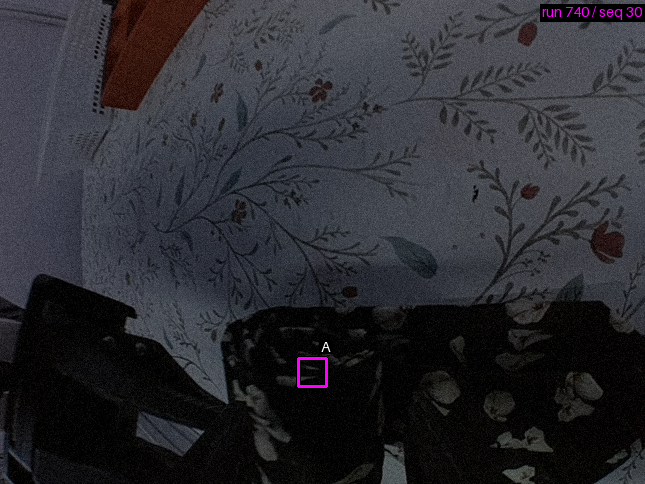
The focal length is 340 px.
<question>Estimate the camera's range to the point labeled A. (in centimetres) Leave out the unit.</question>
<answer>10</answer>
